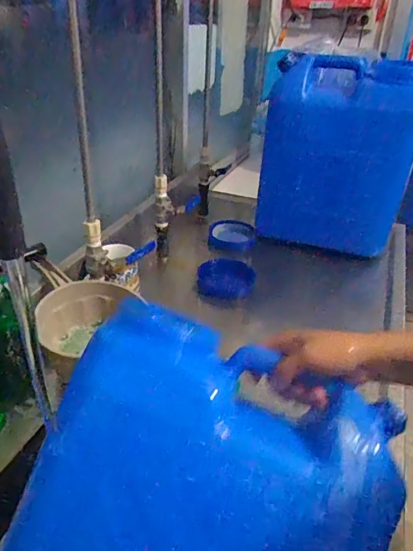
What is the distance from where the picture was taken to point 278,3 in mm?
1488

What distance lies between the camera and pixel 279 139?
1.124 meters

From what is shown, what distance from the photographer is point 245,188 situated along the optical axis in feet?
5.272

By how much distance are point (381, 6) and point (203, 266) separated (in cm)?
144.5

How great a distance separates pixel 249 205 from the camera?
131.9cm

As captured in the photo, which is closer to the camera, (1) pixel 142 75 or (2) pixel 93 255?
(2) pixel 93 255

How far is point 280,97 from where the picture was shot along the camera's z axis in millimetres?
988

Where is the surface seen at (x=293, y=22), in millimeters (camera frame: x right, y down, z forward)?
(328, -948, 1563)

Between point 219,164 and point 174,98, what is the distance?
519 mm

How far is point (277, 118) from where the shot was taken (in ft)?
3.476

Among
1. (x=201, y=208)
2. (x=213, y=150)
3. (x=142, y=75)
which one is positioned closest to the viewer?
(x=142, y=75)

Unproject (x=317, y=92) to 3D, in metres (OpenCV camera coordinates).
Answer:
(0.252, -0.415, 0.947)

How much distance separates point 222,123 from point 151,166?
0.538 m

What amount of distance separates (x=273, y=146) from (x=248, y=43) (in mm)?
602

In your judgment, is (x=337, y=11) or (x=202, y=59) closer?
(x=202, y=59)

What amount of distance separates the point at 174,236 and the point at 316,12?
1189mm

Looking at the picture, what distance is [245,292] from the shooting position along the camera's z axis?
0.901 meters

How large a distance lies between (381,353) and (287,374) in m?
0.094

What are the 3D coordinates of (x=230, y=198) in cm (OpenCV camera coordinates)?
(7.4, -23.7, 128.4)

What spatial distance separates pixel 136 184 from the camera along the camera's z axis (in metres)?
1.025

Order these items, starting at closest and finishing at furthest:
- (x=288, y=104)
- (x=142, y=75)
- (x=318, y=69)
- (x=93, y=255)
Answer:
(x=93, y=255) → (x=142, y=75) → (x=318, y=69) → (x=288, y=104)

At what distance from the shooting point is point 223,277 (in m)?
0.903

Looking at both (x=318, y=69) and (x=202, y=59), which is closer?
(x=318, y=69)
